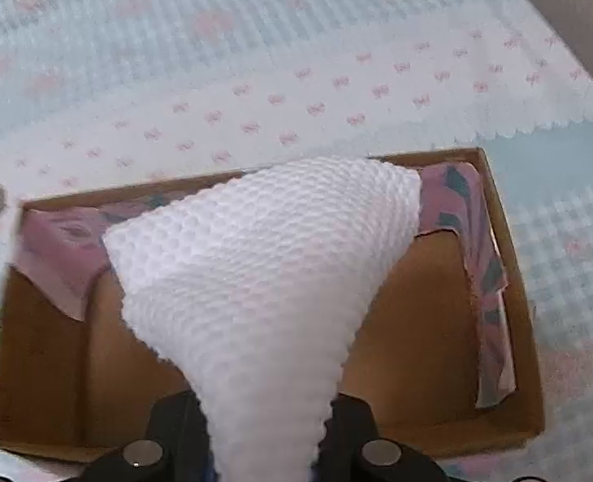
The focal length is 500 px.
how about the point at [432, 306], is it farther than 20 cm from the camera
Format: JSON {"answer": true}
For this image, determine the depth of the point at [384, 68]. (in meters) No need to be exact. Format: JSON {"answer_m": 0.44}
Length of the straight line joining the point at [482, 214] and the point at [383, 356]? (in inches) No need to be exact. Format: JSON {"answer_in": 4}
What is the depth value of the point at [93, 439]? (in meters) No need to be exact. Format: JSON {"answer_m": 0.32}
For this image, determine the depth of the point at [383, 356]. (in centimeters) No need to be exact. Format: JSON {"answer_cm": 32}
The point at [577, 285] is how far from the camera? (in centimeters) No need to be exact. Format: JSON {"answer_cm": 33}
